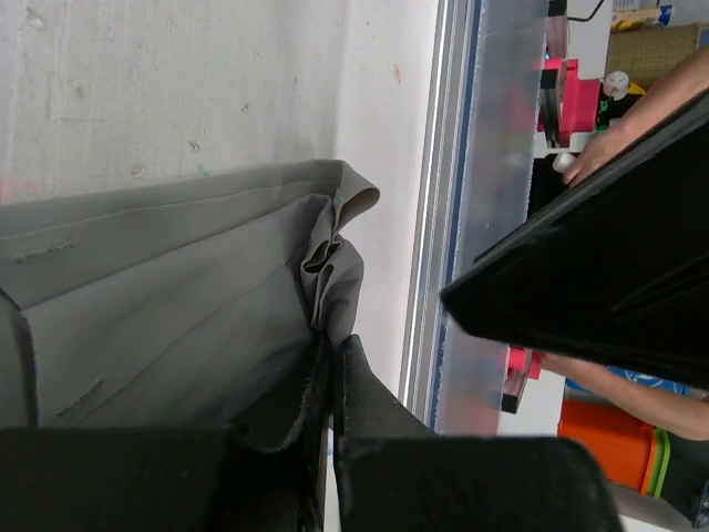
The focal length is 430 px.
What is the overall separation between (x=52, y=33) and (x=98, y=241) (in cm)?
3.3

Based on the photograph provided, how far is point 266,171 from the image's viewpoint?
0.116 m

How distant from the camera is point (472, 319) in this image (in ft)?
0.319

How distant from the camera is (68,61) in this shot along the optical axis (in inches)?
2.69

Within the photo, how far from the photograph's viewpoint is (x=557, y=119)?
0.851 metres

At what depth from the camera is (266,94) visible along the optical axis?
11.3cm

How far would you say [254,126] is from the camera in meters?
0.110

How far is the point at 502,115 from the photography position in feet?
1.348

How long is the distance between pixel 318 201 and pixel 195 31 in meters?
0.059

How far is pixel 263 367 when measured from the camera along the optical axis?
0.398 feet

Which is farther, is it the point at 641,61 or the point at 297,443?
the point at 641,61

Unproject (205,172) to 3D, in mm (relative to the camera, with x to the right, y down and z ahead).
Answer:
(-35, -22, 97)

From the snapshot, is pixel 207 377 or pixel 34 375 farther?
pixel 207 377

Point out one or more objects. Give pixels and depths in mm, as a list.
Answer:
- light grey underwear (166,287): 88 mm

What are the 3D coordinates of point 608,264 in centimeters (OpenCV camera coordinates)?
(4.6, -0.1, 8.1)

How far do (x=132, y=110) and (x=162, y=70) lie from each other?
11 mm

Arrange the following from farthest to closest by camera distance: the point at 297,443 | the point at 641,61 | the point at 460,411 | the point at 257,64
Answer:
the point at 641,61
the point at 460,411
the point at 257,64
the point at 297,443

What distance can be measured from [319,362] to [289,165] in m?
0.057
